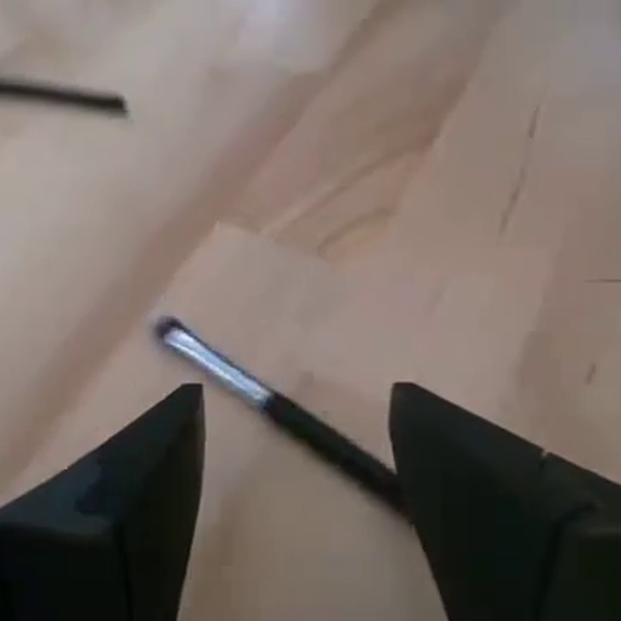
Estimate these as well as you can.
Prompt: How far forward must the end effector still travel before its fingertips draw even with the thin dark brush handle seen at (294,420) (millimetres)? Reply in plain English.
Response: Looking down the gripper's axis, the fingertips are behind the thin dark brush handle seen at (294,420) by 21 millimetres.

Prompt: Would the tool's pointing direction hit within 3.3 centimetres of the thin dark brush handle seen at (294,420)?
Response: Yes

